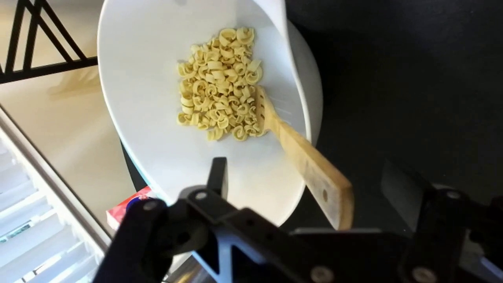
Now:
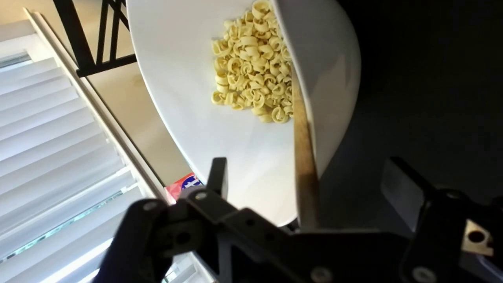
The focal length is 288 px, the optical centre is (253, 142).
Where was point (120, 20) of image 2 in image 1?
[39, 26]
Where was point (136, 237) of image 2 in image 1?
on the gripper
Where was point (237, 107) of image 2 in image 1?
[203, 127]
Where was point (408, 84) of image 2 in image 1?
[355, 111]
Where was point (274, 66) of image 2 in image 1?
[237, 88]
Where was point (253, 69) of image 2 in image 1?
[217, 91]
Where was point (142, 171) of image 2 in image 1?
[61, 195]
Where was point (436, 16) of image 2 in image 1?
[378, 60]
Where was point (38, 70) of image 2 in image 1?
out of view
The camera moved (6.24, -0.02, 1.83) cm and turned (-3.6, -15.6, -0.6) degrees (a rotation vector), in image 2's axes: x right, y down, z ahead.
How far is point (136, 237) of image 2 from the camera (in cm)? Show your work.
Match in image 1: it moves with the camera, so can't triangulate
Depth by eye ~ 9.1 cm
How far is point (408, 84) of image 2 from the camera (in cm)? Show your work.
Match in image 1: (355, 111)
Lens distortion: small
With the camera's turn undone = (355, 111) rotated by (3.6, 15.6, 0.6) degrees = (458, 88)
Shift in x = 458 - 408 = 50 px
Pixels from centre = 458 - 253 = 205 px
Depth = (focal length * move right - pixels from centre * move ahead) / shift = (288 * 6.24 - 205 * 1.83) / 50 = (1797.12 - 375.15) / 50 = 1421.97 / 50 = 28.4 cm
